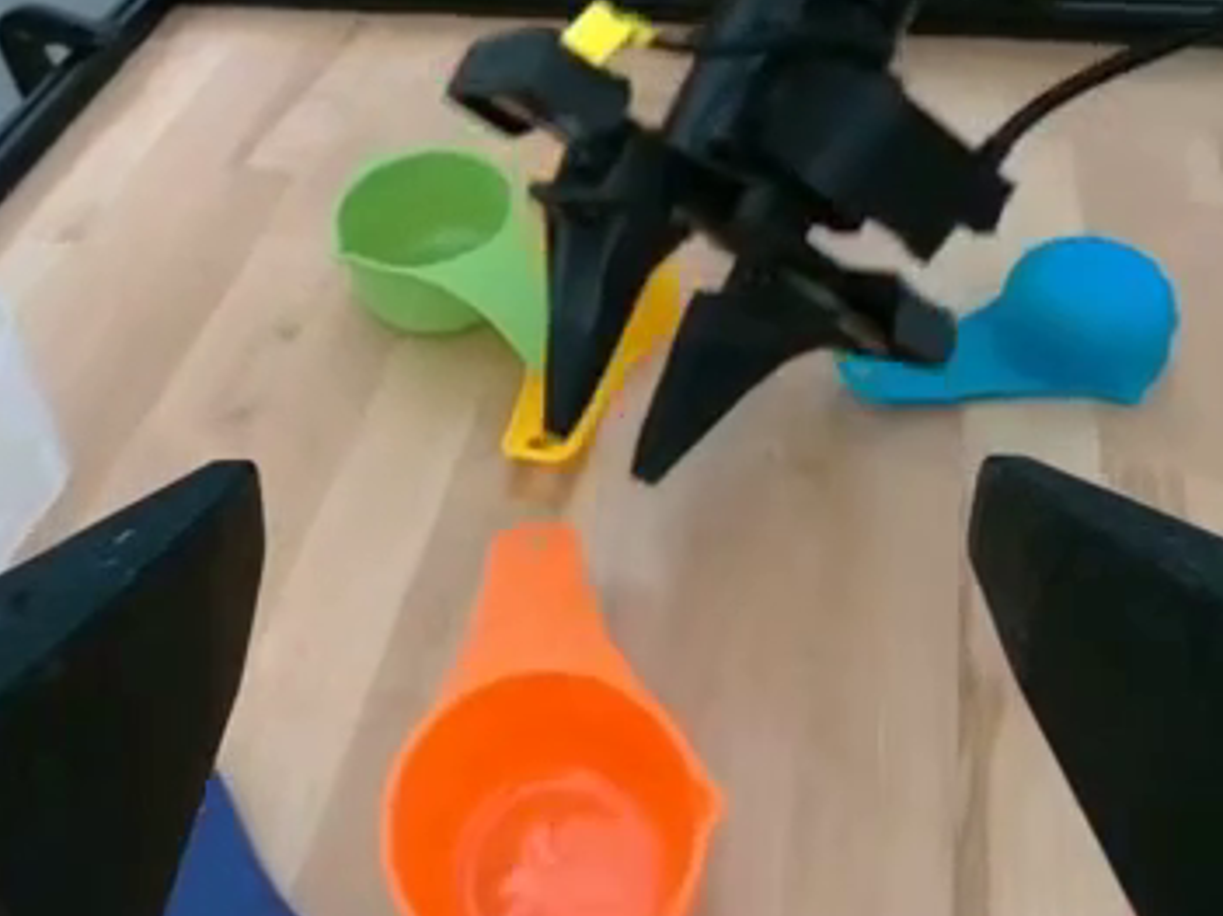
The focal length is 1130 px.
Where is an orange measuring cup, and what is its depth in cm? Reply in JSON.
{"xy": [555, 802], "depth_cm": 34.6}
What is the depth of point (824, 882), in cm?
32.7
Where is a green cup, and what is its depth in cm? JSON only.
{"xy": [437, 231], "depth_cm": 51.0}
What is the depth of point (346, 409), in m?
0.478
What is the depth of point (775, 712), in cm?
36.5
